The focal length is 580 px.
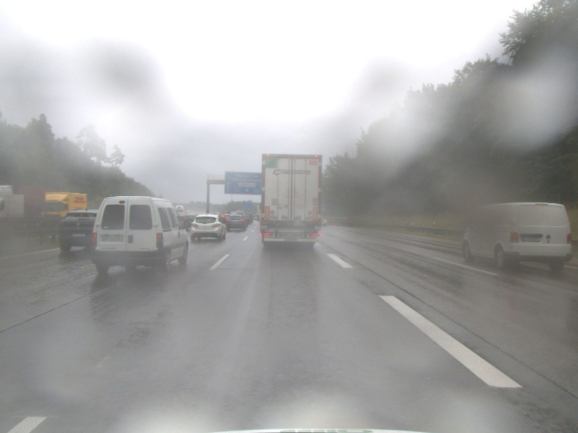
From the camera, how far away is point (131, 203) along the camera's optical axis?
1396 cm

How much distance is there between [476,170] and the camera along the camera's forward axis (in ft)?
218

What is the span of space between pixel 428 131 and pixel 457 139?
469 inches

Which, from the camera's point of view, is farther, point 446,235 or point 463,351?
point 446,235

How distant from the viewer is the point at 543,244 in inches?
625

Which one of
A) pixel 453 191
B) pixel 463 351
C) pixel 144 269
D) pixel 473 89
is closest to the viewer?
pixel 463 351

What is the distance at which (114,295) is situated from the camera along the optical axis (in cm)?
1379

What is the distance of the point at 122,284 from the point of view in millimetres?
13905

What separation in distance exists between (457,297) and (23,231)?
1836 centimetres

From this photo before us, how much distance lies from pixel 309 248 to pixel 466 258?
21.9ft

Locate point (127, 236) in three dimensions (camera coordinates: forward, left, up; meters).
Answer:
(13.92, 3.84, -0.44)

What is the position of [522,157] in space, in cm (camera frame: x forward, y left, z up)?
(5481, -2210, 535)

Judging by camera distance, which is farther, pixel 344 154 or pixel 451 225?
pixel 451 225

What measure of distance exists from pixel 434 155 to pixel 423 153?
171 centimetres

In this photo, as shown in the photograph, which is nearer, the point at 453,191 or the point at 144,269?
the point at 144,269

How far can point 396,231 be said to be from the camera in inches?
2553

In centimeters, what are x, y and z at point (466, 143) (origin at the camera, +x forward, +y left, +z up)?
(6313, -1925, 759)

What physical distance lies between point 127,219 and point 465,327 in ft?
28.4

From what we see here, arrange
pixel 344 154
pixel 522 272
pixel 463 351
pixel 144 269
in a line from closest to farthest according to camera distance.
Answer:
1. pixel 463 351
2. pixel 144 269
3. pixel 522 272
4. pixel 344 154

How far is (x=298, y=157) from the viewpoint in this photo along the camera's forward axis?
25.0 metres

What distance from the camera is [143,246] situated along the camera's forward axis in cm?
1390

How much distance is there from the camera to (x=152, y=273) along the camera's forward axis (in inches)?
550

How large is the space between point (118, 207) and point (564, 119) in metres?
40.8
